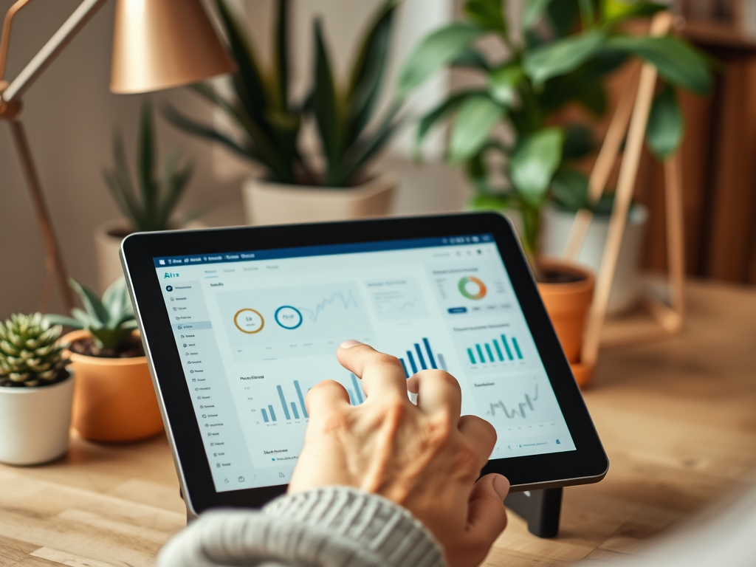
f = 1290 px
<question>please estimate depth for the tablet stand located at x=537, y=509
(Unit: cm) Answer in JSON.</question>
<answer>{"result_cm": 81.4}</answer>
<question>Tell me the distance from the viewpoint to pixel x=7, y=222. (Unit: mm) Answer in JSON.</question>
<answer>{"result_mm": 1140}</answer>
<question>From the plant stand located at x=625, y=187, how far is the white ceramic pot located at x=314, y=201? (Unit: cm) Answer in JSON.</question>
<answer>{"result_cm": 32.6}</answer>
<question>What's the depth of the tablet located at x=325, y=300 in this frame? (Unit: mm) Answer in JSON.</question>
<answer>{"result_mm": 797}</answer>
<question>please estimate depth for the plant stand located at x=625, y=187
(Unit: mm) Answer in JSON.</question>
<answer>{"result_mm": 1153}</answer>
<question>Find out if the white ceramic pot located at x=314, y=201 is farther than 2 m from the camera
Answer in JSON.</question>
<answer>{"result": false}</answer>
